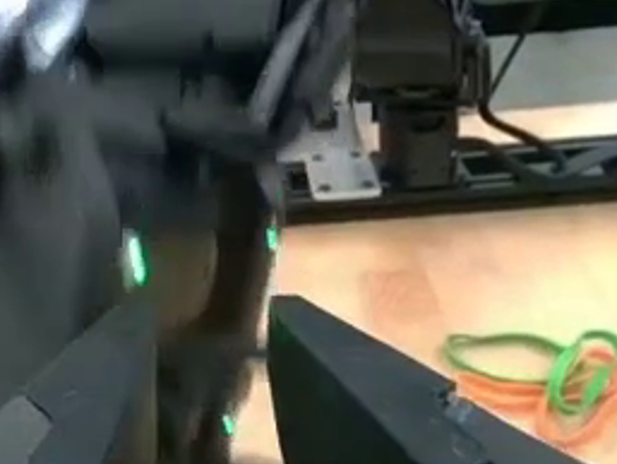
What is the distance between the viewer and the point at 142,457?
0.272 ft

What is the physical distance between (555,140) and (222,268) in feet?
1.61

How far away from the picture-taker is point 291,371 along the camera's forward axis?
0.10 meters

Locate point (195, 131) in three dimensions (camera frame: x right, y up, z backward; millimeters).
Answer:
(-28, 25, -193)

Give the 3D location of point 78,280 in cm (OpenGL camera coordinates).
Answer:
(-4.4, -0.9, -14.4)

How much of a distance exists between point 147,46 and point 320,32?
0.164ft

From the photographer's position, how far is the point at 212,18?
209mm

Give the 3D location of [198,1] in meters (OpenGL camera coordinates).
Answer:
(-0.031, 0.064, -0.213)

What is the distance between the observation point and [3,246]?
0.15 meters

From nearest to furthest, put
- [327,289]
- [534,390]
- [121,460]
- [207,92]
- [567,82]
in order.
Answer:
[121,460] < [207,92] < [534,390] < [327,289] < [567,82]

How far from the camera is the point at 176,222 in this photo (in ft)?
0.60

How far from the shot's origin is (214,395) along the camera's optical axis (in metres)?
0.23

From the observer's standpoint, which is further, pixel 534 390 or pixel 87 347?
pixel 534 390

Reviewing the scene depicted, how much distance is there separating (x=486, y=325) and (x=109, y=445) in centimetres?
44.4

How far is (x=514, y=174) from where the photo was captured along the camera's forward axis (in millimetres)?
611

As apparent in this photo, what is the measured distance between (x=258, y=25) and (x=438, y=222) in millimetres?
403

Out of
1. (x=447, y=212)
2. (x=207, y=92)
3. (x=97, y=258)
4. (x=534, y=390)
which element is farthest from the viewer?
(x=447, y=212)

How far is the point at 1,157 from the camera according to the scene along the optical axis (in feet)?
0.50

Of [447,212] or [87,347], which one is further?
[447,212]

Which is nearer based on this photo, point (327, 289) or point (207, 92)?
point (207, 92)

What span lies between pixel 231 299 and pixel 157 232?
52 millimetres

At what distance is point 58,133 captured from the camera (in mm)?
151

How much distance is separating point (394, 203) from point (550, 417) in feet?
0.70
